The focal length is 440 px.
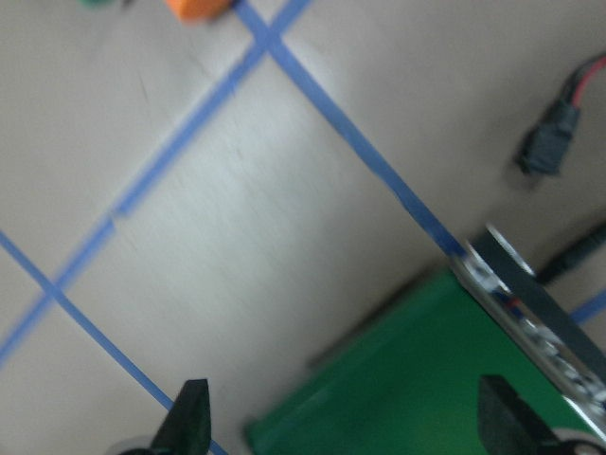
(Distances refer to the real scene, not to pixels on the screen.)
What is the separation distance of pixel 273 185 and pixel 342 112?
0.06 meters

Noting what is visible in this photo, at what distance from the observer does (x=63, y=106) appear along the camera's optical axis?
0.937 ft

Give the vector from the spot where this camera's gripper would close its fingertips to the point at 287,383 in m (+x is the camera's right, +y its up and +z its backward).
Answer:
(-0.025, -0.049, -0.144)

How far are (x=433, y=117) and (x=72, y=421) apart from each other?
1.195 feet

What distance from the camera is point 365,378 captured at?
0.728ft

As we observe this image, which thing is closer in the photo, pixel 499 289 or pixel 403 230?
pixel 499 289

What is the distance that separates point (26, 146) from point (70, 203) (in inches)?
1.88

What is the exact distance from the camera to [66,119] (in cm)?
28.8

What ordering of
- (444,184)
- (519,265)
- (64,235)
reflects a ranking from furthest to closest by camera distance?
(64,235)
(444,184)
(519,265)

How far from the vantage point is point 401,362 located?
0.22 metres

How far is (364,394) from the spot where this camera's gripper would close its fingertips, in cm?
7.2

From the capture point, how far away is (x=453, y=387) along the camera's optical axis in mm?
217

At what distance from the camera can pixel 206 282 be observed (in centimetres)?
30.0

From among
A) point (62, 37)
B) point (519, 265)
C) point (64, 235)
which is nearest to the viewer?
point (519, 265)

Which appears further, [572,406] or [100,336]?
[100,336]

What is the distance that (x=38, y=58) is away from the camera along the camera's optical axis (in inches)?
11.00

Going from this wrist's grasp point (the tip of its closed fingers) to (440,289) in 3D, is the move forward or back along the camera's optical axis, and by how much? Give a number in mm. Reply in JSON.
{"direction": "forward", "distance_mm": 44}

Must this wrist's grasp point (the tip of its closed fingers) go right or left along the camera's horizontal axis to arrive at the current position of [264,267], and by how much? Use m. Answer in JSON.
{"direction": "left", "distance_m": 0.039}

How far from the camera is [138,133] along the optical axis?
0.28 meters

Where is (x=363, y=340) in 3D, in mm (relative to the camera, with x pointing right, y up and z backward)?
(29, -55, -218)

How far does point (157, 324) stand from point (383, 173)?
193mm

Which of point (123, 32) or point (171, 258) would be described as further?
point (171, 258)

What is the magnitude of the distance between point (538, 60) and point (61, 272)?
1.105 ft

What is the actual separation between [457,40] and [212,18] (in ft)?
0.45

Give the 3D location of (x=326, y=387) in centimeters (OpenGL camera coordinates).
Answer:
(1.1, -8.2, -22.7)

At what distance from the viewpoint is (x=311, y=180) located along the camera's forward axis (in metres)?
0.27

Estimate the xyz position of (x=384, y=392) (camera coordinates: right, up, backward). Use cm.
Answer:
(4.0, -8.3, -22.3)
